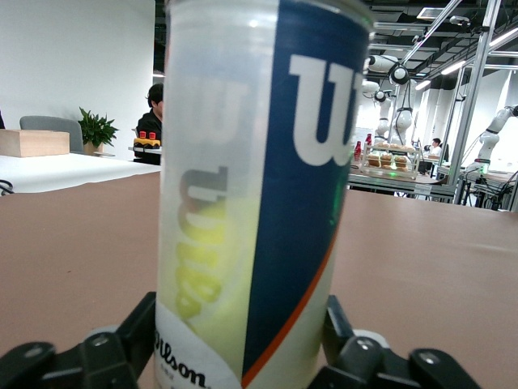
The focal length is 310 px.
Q: Hey, is the ball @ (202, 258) within 5 inches of your fingertips right now? Write 1 for yes and 0 for no.
A: 1
Q: How far does the can sit from the gripper fingertips? Report lengths in inches. Roughly is fine.
A: 4
